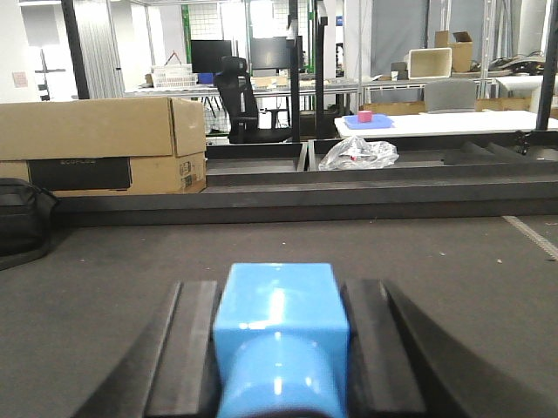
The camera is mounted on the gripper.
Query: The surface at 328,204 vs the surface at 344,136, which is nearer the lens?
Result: the surface at 328,204
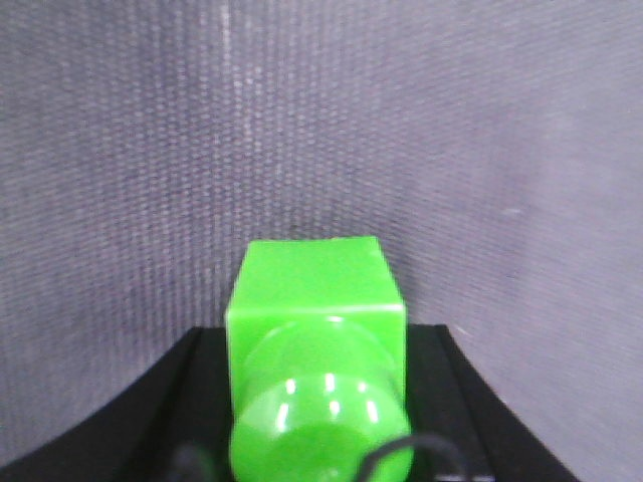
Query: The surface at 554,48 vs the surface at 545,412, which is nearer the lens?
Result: the surface at 554,48
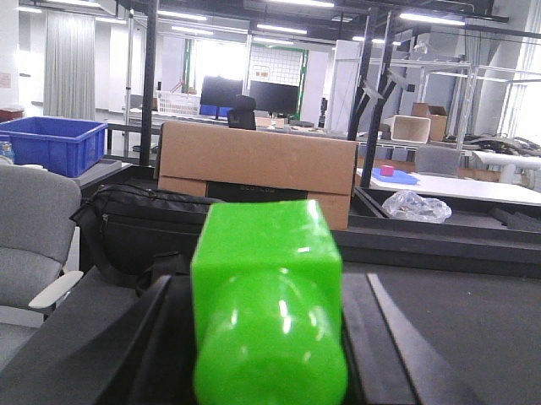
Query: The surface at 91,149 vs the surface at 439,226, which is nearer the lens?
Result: the surface at 439,226
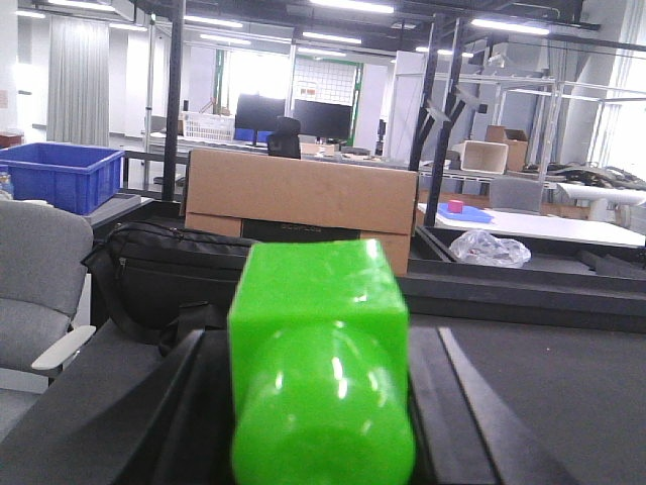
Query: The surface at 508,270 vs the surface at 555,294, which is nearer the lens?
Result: the surface at 555,294
